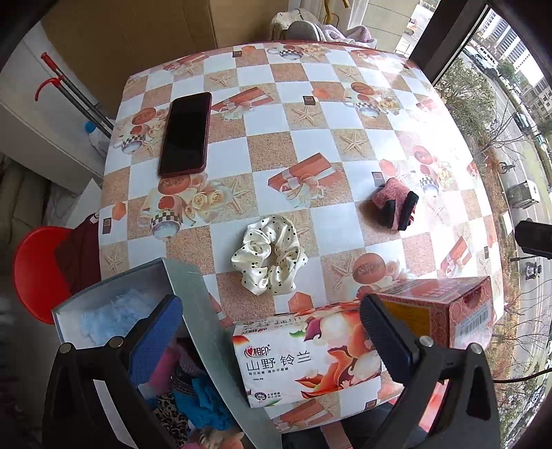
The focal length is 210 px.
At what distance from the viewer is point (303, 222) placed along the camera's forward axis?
0.271m

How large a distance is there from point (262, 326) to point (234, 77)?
16.24 inches

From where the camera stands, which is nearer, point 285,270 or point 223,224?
point 285,270

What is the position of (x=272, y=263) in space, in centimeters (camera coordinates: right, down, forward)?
(0.1, 3.0, 23.1)

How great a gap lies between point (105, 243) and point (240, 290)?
0.744 feet

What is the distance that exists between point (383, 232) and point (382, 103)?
0.868 feet

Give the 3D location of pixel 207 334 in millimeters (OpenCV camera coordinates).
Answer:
(-61, 96, 184)

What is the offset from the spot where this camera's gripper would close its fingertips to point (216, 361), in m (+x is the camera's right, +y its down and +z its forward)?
(-0.051, 0.084, 0.041)

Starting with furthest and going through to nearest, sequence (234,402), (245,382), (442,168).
(442,168)
(245,382)
(234,402)

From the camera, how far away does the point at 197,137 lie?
0.281 metres

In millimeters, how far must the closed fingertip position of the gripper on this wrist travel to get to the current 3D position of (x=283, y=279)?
84

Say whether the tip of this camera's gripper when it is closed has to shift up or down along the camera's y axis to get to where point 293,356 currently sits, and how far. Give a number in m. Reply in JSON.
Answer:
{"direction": "down", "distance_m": 0.081}

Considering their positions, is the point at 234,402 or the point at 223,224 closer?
the point at 234,402

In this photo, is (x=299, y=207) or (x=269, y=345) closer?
(x=269, y=345)

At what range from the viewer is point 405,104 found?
318mm

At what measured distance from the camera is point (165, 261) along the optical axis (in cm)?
16.3

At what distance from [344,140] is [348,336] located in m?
0.275

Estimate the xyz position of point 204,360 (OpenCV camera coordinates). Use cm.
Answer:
(-5.5, 10.3, 14.8)

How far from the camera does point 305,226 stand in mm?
270

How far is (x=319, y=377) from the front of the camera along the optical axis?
0.576 feet

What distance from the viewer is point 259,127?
0.967 feet

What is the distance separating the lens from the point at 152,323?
7.9cm

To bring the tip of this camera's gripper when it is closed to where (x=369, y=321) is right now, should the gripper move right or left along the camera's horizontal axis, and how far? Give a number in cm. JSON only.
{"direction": "right", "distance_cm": 5.2}

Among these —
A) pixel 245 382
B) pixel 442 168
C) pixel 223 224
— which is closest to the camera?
pixel 245 382

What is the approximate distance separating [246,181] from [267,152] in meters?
0.055

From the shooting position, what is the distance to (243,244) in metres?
0.239

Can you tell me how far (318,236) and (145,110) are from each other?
1.271 feet
